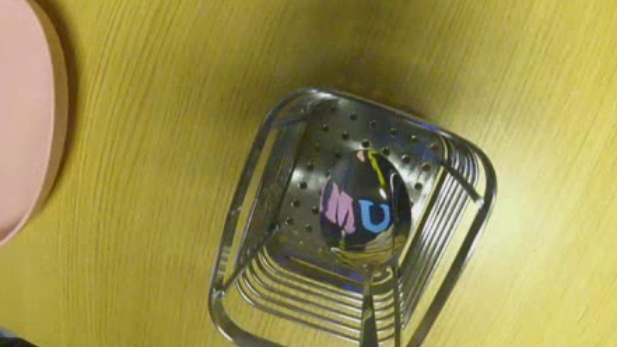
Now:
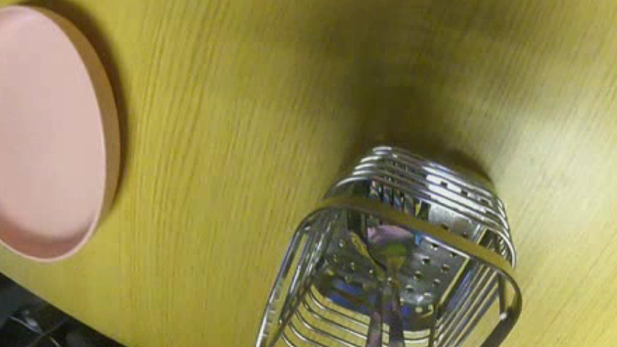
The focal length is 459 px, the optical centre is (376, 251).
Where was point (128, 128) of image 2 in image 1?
[75, 104]
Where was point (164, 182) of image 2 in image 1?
[107, 158]
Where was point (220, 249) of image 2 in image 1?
[162, 228]
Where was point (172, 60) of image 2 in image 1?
[128, 35]
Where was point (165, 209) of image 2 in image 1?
[106, 187]
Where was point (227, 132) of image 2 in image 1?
[177, 100]
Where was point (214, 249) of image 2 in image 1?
[156, 228]
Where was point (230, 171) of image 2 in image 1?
[177, 140]
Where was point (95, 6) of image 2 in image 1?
out of view
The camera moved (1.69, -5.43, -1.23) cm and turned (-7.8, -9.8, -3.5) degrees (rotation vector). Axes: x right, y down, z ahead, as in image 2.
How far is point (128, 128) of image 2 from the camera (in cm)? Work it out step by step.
In image 1: (75, 104)
Lens distortion: too large to triangulate
Estimated depth ≈ 24.0 cm
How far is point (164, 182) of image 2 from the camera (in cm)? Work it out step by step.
In image 1: (107, 158)
Lens distortion: too large to triangulate
Estimated depth ≈ 25.3 cm
